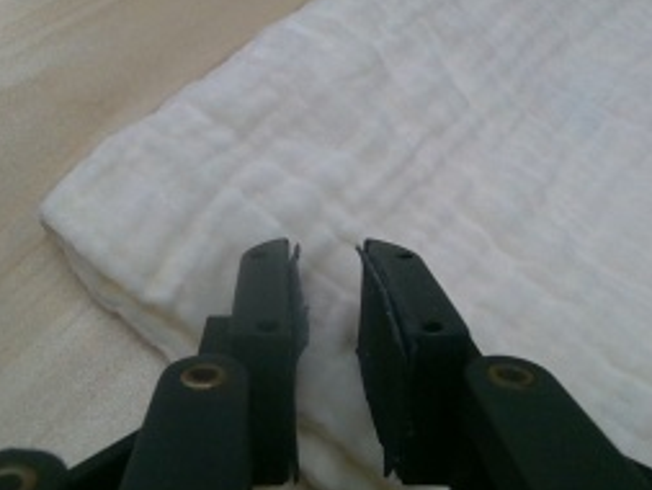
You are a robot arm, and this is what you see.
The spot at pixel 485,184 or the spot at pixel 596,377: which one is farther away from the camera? It's the spot at pixel 485,184.
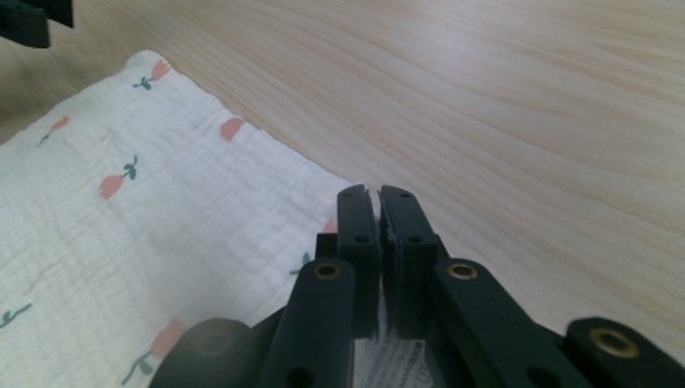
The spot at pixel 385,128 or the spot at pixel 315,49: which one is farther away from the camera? It's the spot at pixel 315,49.
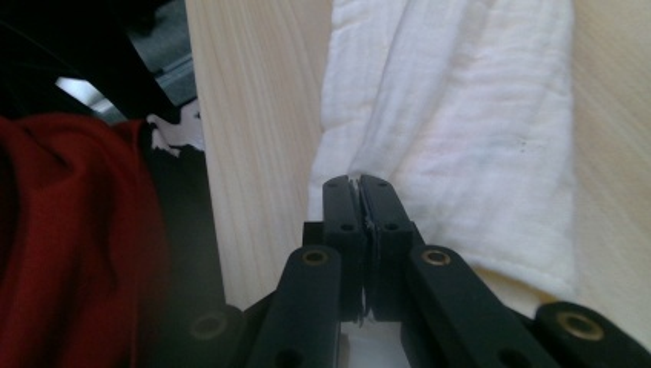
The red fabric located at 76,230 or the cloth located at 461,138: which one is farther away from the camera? It's the red fabric.
